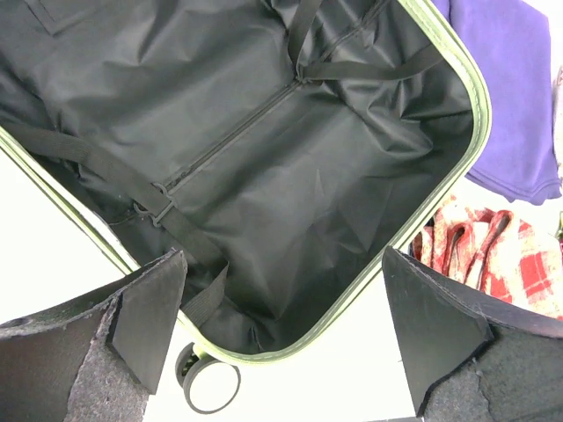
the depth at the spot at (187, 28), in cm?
approx. 39.1 centimetres
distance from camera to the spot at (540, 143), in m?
approx. 0.546 metres
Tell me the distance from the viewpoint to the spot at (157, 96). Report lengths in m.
approx. 0.371 metres
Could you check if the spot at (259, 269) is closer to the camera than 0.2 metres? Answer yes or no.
no
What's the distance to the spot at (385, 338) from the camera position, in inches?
approx. 17.4 inches
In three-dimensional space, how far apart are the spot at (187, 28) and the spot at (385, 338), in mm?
approx. 448 millimetres
